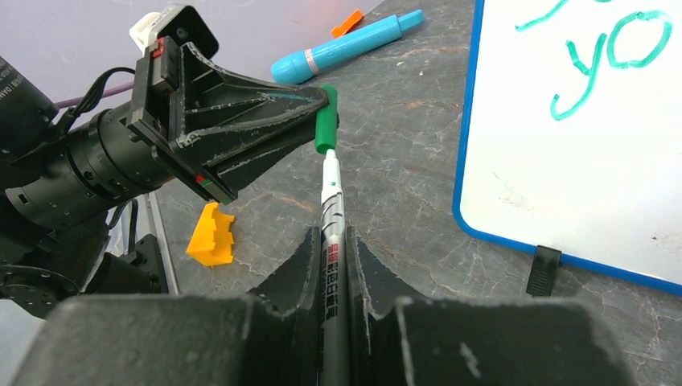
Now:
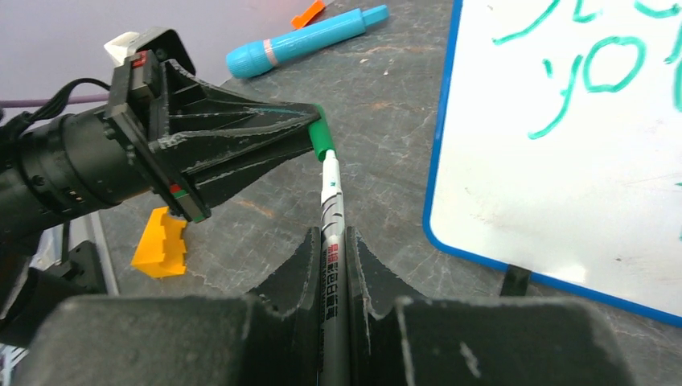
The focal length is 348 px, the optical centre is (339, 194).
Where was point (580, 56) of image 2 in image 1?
[603, 35]
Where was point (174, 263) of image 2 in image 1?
[223, 252]
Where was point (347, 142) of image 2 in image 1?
[383, 140]
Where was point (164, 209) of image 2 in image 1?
[213, 204]
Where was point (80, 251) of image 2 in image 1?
[143, 243]
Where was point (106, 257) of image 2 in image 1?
[165, 249]
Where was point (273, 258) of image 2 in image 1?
hidden
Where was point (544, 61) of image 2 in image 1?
[567, 43]
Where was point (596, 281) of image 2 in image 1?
[631, 261]
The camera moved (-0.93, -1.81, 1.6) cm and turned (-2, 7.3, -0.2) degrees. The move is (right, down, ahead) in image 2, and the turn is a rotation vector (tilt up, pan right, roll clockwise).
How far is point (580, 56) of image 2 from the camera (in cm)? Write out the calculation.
In image 1: (603, 35)
Lens distortion: small
With the camera's turn undone = (603, 35) rotated by (2, -7.3, 0.2) degrees = (543, 35)
Disparity in x = 543 - 580 = -37 px
Pixels from centre = 543 - 339 = 204 px
Depth = (focal length * move right - pixels from centre * move ahead) / disparity = (348 * (-0.93) - 204 * 1.6) / (-37) = (-323.64 - 326.4) / (-37) = -650.04 / (-37) = 17.6 cm
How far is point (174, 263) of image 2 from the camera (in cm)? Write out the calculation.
In image 1: (223, 252)
Lens distortion: small
With the camera's turn undone = (223, 252) rotated by (2, -7.3, 0.2) degrees = (172, 242)
Disparity in y = 242 - 263 = -21 px
Pixels from centre = 242 - 194 = 48 px
Depth = (focal length * move down - pixels from centre * move ahead) / disparity = (348 * (-1.81) - 48 * 1.6) / (-21) = (-629.88 - 76.8) / (-21) = -706.68 / (-21) = 33.7 cm
